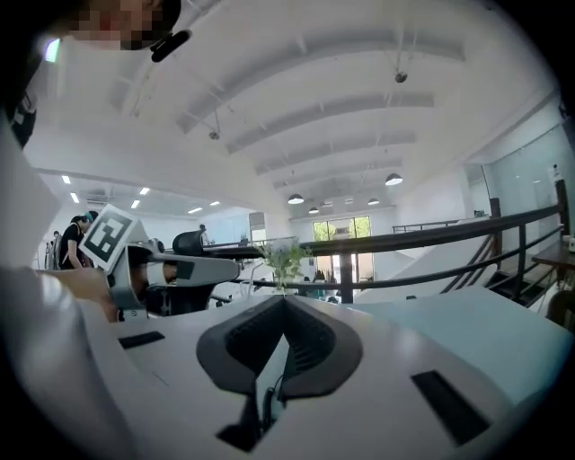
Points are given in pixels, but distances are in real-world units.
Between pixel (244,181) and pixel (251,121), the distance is 224.9 centimetres.
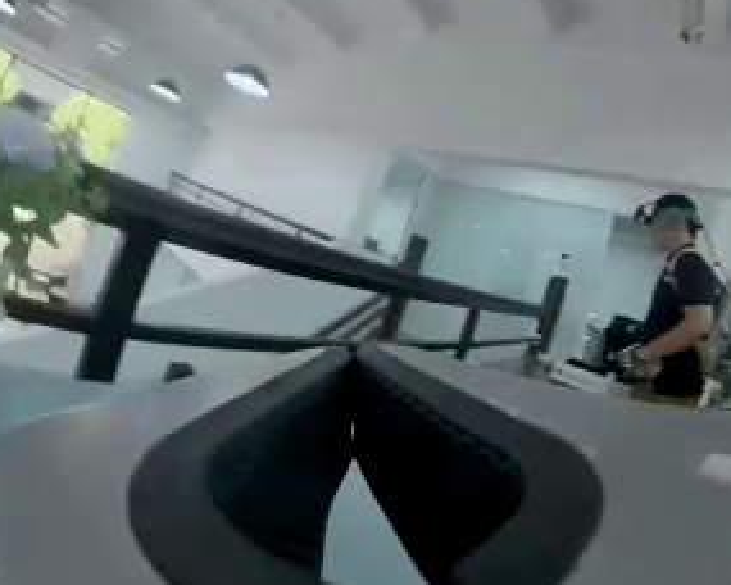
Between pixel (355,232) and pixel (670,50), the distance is 384.6 centimetres.
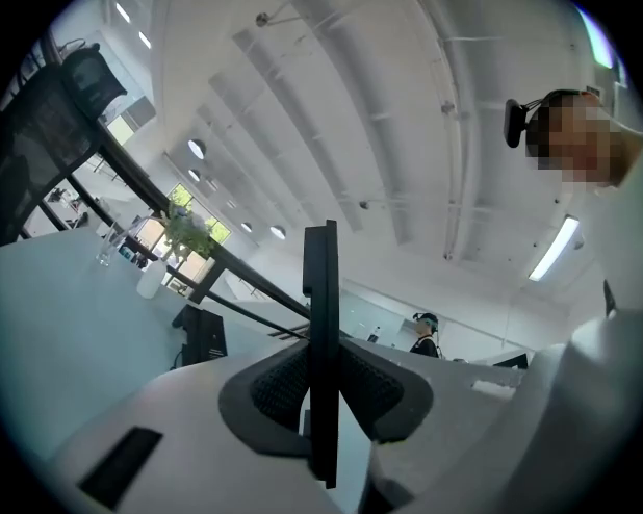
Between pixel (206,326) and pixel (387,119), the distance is 307.7 centimetres.
